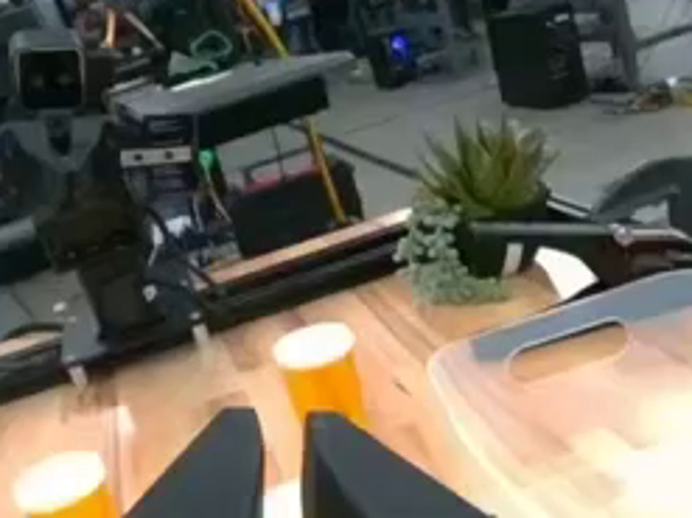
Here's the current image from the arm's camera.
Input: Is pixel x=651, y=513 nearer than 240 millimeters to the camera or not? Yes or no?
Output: No
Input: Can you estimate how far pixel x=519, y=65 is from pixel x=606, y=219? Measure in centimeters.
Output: 433.5 centimeters
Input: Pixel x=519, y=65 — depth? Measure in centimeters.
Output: 481.4 centimeters
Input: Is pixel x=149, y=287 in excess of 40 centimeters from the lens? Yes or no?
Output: Yes
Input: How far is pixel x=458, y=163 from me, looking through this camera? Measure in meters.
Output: 0.690 meters
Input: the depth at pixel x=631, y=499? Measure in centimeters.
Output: 42.7 centimeters
